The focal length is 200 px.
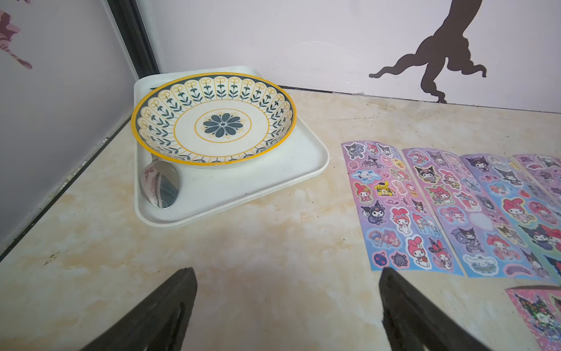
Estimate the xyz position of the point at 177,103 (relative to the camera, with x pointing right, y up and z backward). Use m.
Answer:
(-0.149, 0.098, -0.286)

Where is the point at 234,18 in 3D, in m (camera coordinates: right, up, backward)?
(-0.085, 0.272, -0.357)

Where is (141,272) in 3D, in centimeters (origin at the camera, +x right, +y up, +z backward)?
(-11.1, -7.3, -16.2)

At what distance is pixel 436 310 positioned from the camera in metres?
0.07

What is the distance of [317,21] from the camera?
35.7 cm

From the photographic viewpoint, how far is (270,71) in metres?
0.41

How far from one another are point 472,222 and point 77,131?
509 mm

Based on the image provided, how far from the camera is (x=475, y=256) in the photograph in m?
0.19

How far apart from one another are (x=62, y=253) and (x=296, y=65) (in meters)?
0.42

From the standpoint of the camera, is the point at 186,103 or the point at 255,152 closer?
the point at 255,152

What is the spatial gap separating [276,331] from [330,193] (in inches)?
5.22

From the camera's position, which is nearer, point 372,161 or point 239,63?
point 372,161

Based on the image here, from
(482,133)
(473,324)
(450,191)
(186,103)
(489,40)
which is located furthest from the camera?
(489,40)

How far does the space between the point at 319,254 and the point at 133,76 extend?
43.8 centimetres

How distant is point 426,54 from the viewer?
0.38 m

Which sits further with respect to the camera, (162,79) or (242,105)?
(162,79)

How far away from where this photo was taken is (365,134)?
0.31 meters

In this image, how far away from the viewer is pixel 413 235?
0.655ft

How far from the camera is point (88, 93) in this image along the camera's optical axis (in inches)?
11.40

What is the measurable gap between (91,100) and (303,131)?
32.0 centimetres

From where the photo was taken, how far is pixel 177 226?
185 millimetres

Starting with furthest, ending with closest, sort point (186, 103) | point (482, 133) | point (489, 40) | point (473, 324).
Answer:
point (489, 40) → point (482, 133) → point (186, 103) → point (473, 324)

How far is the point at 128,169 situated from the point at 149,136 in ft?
0.14
